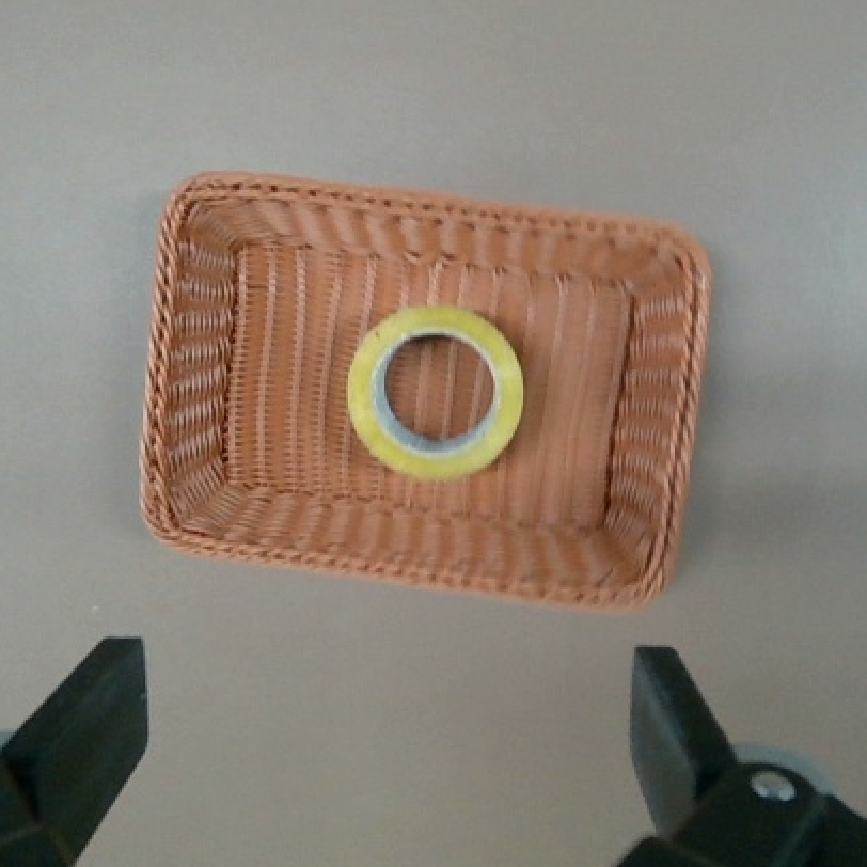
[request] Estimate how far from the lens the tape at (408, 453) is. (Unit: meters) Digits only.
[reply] 0.531
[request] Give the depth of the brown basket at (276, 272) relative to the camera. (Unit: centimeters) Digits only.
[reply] 57.4
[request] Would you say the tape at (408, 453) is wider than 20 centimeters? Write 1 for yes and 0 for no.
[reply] 0
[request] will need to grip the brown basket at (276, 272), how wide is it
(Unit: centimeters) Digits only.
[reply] 24.3
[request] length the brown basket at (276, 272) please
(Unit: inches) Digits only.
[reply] 13.5
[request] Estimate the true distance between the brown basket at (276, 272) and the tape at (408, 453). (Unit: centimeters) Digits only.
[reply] 15.9
